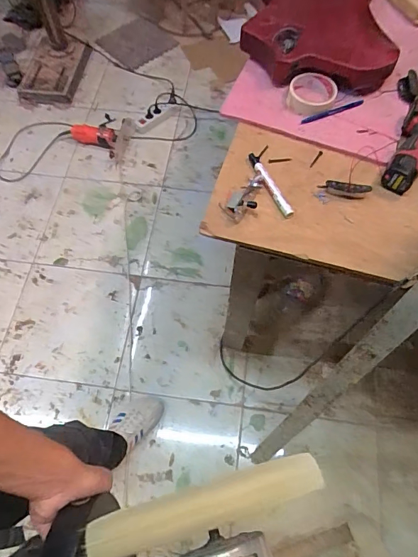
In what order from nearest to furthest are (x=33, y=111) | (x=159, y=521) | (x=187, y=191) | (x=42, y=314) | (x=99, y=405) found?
(x=159, y=521)
(x=99, y=405)
(x=42, y=314)
(x=187, y=191)
(x=33, y=111)

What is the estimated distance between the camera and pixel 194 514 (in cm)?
34.7

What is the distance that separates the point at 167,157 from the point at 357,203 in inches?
44.25

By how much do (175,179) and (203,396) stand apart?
0.848 m

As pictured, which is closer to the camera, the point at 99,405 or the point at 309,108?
the point at 309,108

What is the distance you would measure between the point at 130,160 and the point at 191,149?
25.4 cm

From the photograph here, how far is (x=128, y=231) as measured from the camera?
4.899ft

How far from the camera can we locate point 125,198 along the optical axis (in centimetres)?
155.7

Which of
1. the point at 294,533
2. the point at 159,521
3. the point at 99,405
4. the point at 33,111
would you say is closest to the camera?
the point at 159,521

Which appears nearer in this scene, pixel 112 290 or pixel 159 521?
pixel 159 521

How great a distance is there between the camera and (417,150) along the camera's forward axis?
665 millimetres

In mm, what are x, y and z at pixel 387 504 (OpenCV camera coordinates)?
(485, 617, 1086)

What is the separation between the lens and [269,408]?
1215 mm

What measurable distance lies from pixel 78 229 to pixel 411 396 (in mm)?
1256

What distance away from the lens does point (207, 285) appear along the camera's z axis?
1.392 m

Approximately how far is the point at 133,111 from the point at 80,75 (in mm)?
280

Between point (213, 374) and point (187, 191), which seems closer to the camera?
point (213, 374)

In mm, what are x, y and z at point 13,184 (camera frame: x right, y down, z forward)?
(-767, -370, 1592)

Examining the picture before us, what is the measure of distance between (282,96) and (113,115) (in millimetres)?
1160

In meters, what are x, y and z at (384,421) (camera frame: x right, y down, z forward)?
(0.528, 0.433, 1.208)

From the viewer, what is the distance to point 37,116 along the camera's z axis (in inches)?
70.06

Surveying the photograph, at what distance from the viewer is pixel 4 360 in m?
1.266

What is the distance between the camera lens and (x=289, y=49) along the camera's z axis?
0.805 meters
